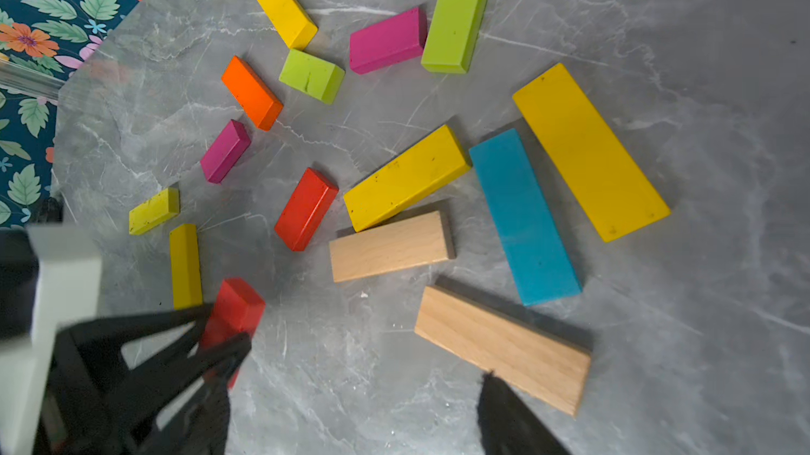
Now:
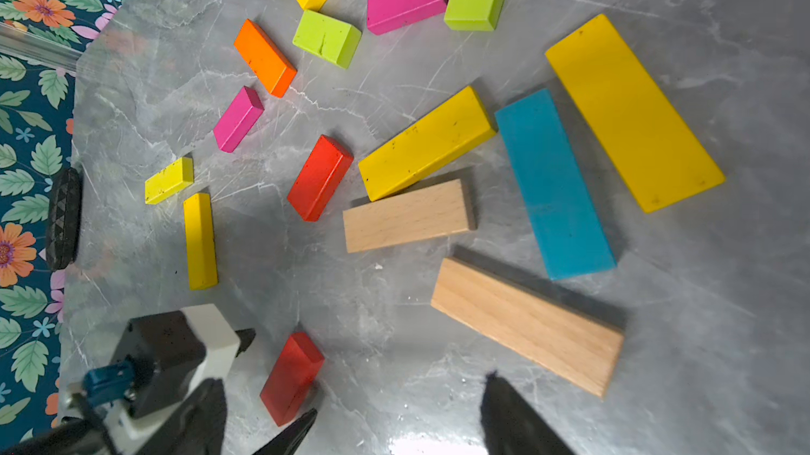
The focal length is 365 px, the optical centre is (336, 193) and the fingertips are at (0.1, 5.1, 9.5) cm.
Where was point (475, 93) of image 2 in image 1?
[451, 130]
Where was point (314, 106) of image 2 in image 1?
[300, 139]
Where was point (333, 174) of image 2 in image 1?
[319, 205]
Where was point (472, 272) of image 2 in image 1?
[453, 299]
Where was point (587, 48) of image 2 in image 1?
[548, 93]
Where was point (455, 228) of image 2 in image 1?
[435, 257]
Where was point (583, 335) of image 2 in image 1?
[555, 357]
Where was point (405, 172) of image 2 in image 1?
[388, 204]
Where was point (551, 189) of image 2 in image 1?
[521, 220]
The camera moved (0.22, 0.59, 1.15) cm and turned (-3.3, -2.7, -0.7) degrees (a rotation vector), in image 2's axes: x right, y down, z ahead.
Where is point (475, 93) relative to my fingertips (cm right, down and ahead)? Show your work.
Same point in image 1: (451, 130)
Lens distortion: small, but non-square pixels can throw off triangulation
Estimated depth: about 21.8 cm
Right of the camera: about 8.3 cm
Down from the camera: about -5.6 cm
Offset = (right, down, depth) - fingertips = (8.3, -5.6, 21.8) - (0.1, 5.1, 9.5) = (8.2, -10.7, 12.3) cm
Between the fingers? no
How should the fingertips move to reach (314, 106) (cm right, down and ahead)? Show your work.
Same point in image 1: (300, 139)
Lens distortion: small, but non-square pixels can throw off triangulation
Estimated depth: about 31.3 cm
Right of the camera: about -1.9 cm
Down from the camera: about -7.0 cm
Offset = (right, down, depth) - fingertips = (-1.9, -7.0, 31.3) - (0.1, 5.1, 9.5) = (-2.0, -12.1, 21.8) cm
Between the fingers? no
